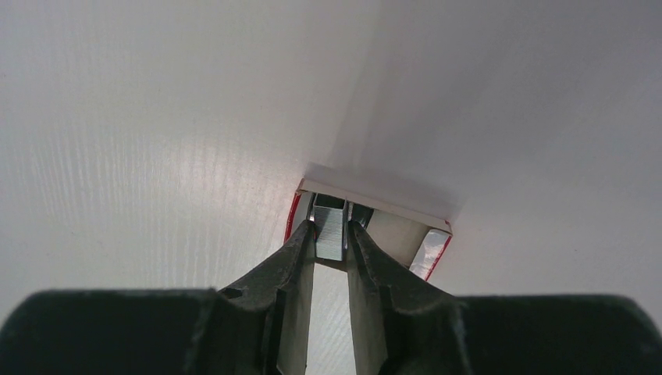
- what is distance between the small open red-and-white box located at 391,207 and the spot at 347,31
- 7.2 cm.
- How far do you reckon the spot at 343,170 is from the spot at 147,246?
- 12.5 cm.
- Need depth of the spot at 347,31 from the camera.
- 11.6 cm.
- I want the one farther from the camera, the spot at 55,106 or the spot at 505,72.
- The spot at 55,106.
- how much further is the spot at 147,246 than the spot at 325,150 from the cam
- 4.8 cm.
